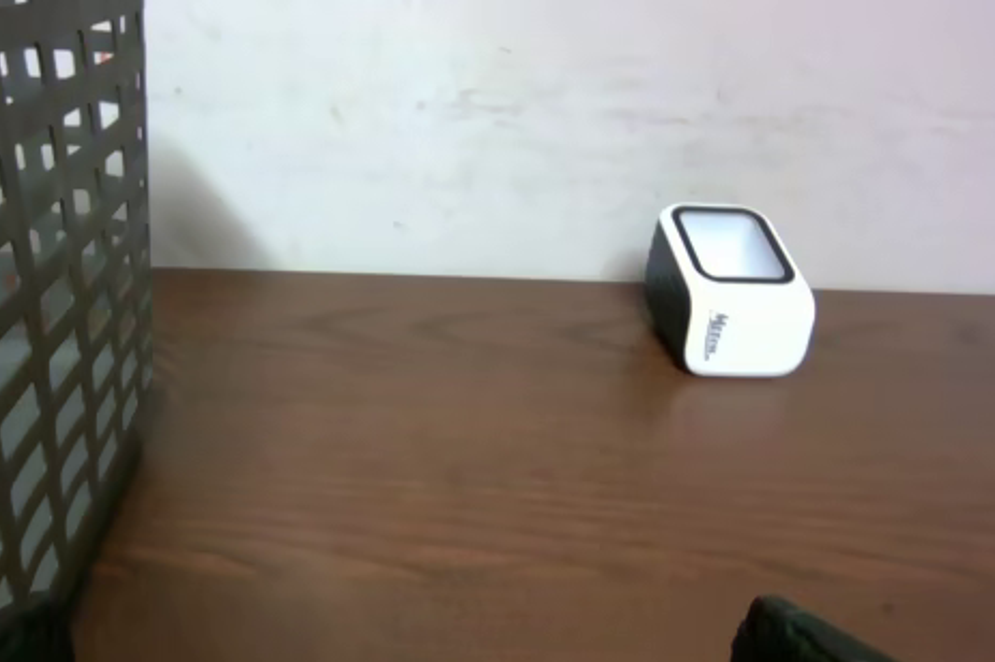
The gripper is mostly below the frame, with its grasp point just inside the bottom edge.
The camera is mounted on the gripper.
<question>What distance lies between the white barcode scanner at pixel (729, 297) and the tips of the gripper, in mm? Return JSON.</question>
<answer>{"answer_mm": 443}</answer>
